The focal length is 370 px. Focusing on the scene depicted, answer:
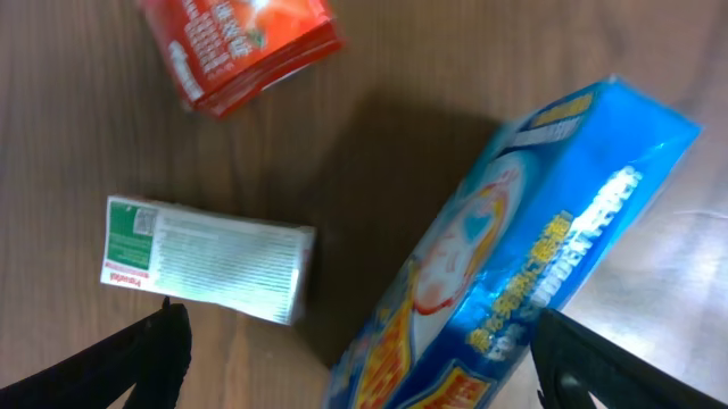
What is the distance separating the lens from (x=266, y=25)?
17.7cm

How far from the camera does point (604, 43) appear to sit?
17.9 cm

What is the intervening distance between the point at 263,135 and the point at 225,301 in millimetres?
95

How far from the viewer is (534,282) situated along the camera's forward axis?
0.304ft

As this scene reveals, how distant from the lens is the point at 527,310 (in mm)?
94

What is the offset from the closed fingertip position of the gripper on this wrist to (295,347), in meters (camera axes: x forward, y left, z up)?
(0.124, 0.039, -0.051)

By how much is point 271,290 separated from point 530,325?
0.131m

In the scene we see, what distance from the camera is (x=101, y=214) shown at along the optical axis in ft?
0.788

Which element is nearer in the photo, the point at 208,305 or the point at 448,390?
the point at 448,390

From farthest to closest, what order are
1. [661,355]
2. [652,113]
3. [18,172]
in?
1. [18,172]
2. [661,355]
3. [652,113]

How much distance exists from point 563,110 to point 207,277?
17.9cm

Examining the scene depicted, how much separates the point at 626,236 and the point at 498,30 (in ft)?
0.400

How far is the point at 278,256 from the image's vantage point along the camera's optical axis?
0.189 metres

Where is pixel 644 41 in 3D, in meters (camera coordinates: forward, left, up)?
(0.175, -0.136, 0.078)

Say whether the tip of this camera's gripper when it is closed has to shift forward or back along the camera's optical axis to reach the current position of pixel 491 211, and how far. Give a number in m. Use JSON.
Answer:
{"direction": "forward", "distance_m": 0.019}

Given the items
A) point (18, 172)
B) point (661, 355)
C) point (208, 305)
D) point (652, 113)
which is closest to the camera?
point (652, 113)

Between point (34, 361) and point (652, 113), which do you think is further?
point (34, 361)

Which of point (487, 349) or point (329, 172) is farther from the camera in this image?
point (329, 172)

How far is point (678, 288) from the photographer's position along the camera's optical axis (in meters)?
0.178

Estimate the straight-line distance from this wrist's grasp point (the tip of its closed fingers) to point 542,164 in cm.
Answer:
6.7

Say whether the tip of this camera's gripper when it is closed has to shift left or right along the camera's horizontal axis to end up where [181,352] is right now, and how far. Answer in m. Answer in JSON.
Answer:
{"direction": "left", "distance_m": 0.044}

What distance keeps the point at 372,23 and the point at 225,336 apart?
8.03 inches

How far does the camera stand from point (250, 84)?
0.650ft

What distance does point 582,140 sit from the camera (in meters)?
0.089

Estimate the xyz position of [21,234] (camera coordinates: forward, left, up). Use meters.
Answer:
(0.253, 0.235, -0.022)

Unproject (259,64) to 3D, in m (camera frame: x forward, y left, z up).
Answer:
(0.183, 0.050, 0.069)

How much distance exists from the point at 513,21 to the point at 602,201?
5.35 inches
